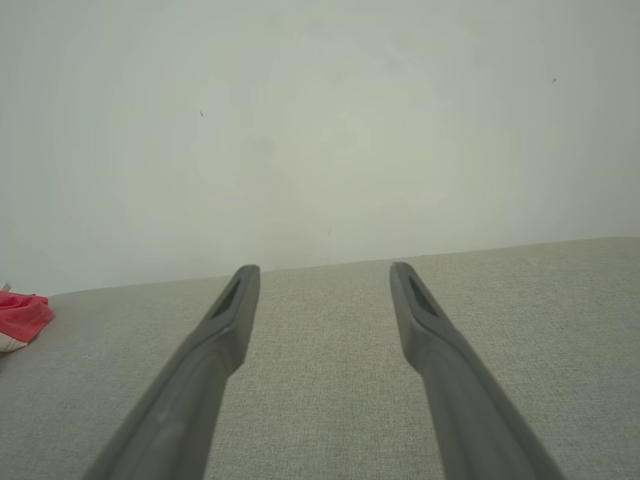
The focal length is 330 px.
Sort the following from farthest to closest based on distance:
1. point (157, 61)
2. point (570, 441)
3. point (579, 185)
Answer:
point (157, 61), point (579, 185), point (570, 441)

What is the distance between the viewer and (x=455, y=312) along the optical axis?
306 mm

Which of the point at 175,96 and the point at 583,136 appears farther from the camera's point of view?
the point at 175,96

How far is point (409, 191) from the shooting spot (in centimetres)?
58.2

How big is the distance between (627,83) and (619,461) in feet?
1.835

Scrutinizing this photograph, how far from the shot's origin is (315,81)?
551 millimetres

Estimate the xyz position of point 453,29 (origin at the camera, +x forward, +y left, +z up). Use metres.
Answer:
(0.491, -0.199, 0.314)

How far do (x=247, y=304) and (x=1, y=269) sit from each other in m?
1.076

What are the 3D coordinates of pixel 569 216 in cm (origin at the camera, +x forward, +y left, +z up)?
(54.3, -43.8, 4.3)

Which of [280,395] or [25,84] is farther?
[25,84]

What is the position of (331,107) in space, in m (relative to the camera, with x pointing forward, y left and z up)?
(0.559, -0.021, 0.222)

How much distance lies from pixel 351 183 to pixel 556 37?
37.2cm

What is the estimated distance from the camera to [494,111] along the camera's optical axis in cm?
51.5

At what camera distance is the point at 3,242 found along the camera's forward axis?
2.608ft

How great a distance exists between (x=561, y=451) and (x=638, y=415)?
0.062m

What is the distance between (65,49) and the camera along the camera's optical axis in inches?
24.01

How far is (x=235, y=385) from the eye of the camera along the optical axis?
273 mm

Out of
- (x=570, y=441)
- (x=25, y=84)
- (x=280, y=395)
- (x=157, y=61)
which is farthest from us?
(x=25, y=84)

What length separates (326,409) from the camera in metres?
0.234

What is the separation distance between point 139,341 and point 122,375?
0.056 meters

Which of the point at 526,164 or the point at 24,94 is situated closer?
the point at 526,164

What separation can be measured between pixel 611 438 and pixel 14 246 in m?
1.107

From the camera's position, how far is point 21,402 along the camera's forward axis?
0.308 meters
